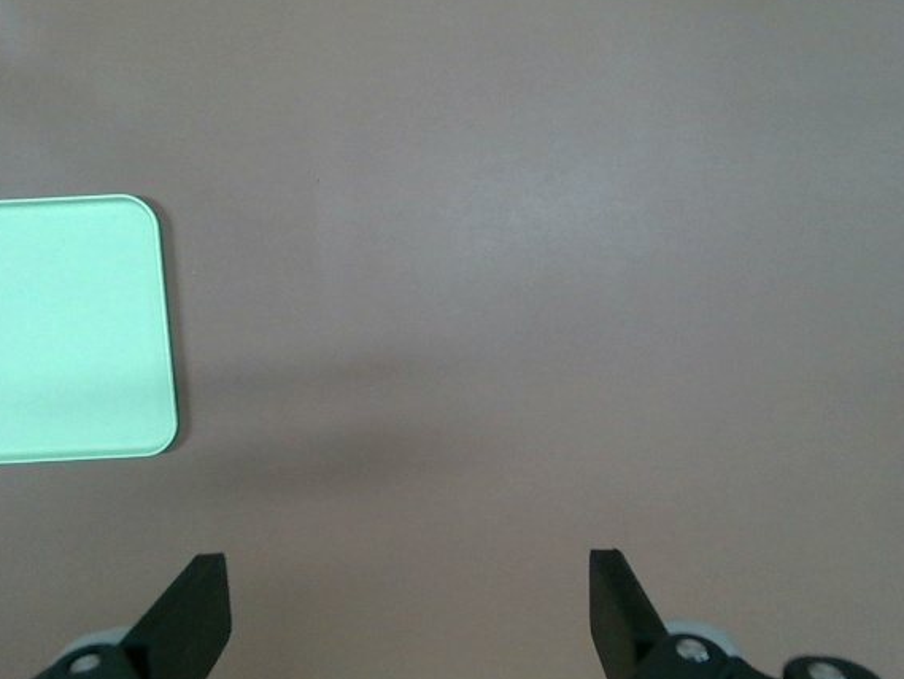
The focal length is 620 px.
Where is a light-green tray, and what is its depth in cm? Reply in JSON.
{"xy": [56, 372], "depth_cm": 62.5}
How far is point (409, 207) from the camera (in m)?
0.618
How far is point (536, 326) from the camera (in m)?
0.632
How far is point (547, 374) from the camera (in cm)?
63.7
